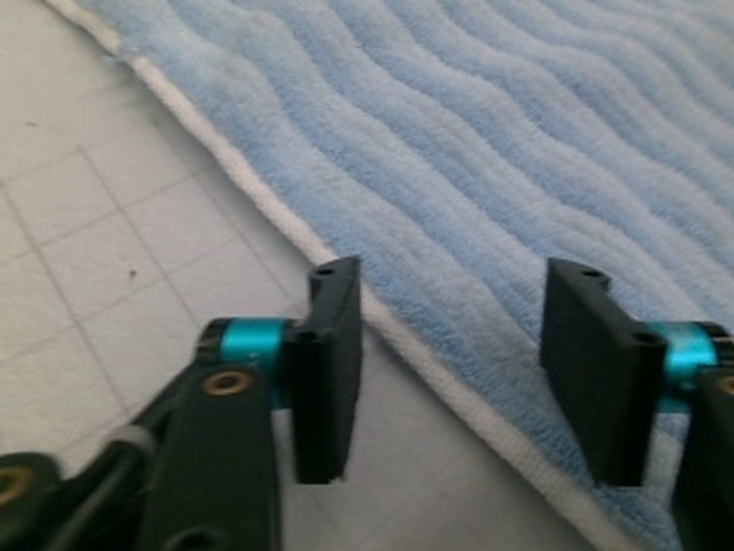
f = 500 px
the spot at pixel <583, 180> z distance from camera: 0.142 m.
camera-to-spot at pixel <691, 173> distance: 0.147 m.
the spot at pixel <264, 448> camera depth: 0.057 m.
